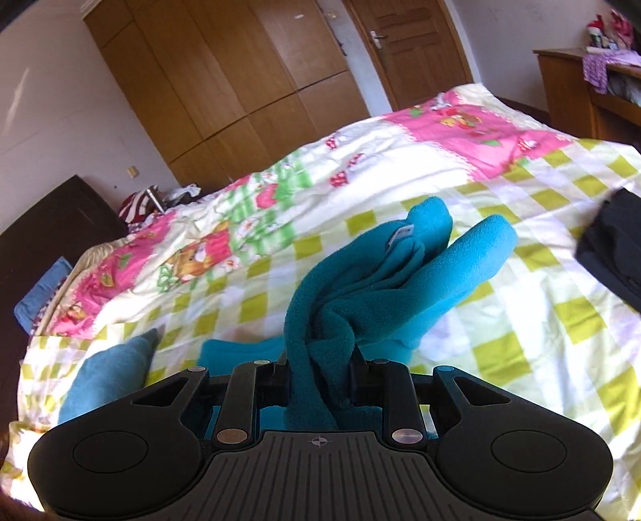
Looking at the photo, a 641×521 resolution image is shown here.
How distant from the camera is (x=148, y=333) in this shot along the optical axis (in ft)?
1.876

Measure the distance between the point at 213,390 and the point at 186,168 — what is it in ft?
8.626

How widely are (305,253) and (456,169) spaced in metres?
0.349

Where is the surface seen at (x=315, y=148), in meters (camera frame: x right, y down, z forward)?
(-0.020, -0.501, 1.086)

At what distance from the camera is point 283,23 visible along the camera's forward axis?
1.541 metres

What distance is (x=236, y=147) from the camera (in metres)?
2.167

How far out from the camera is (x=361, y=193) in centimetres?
60.2

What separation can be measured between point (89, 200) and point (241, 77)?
1377 millimetres

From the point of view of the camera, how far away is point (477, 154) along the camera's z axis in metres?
0.536

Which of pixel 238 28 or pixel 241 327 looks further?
pixel 238 28

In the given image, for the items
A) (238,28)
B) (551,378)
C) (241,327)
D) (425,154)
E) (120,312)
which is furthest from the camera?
(238,28)

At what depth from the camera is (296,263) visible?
22.09 inches

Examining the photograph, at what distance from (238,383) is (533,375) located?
29.3 centimetres

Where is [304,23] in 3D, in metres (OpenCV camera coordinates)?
(-0.117, -1.801, 1.556)

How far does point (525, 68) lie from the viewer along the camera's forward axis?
138.7cm

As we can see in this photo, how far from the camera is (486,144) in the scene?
53.3 centimetres

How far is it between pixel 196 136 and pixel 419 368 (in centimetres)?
244.2

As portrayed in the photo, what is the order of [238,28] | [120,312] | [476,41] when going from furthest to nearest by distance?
[476,41] > [238,28] > [120,312]

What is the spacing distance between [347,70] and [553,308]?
2188 millimetres

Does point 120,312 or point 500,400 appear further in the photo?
point 120,312

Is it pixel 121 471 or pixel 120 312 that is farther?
pixel 120 312

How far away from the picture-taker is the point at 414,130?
2.533 feet

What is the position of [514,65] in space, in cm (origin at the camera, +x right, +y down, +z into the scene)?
(149.4, -163.1, 150.1)
